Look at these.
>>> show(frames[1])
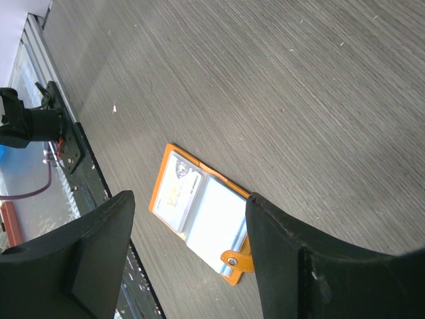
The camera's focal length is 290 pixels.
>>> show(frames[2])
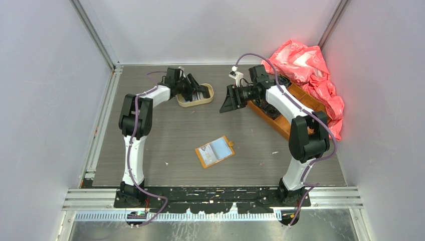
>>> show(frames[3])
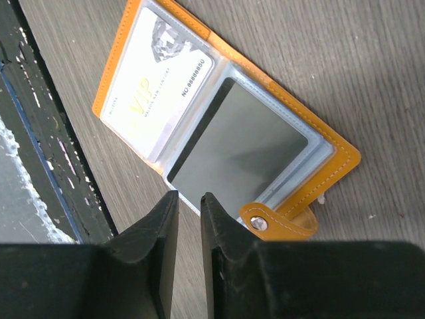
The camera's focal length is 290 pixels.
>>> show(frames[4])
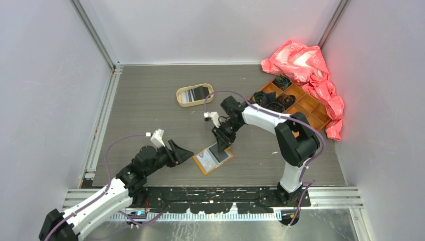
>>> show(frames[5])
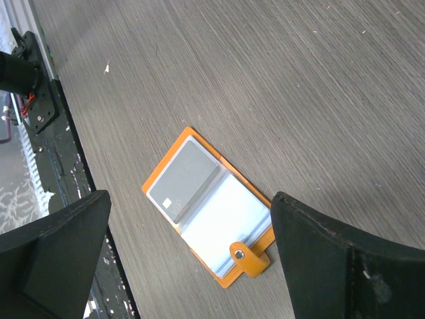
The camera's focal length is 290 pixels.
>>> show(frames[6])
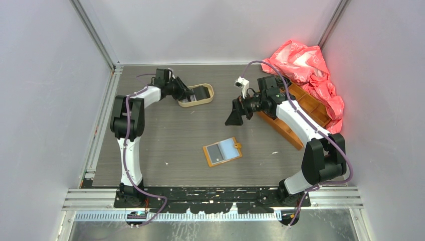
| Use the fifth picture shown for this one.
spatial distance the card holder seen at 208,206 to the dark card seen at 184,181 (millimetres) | 41 |
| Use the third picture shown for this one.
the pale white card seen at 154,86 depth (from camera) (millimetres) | 177 |
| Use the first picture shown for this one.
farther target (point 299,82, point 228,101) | point 228,101 |
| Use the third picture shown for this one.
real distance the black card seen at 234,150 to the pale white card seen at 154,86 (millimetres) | 64 |
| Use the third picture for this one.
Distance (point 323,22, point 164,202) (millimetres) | 107 |
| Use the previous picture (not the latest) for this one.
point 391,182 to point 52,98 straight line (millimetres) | 490 |
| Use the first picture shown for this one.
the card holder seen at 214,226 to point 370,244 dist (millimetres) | 149 |
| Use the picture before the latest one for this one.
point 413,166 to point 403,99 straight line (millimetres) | 57 |
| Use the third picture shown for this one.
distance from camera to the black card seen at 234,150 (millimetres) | 165 |
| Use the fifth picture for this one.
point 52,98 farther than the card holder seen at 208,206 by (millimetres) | 152 |
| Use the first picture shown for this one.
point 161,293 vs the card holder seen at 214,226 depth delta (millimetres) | 80 |
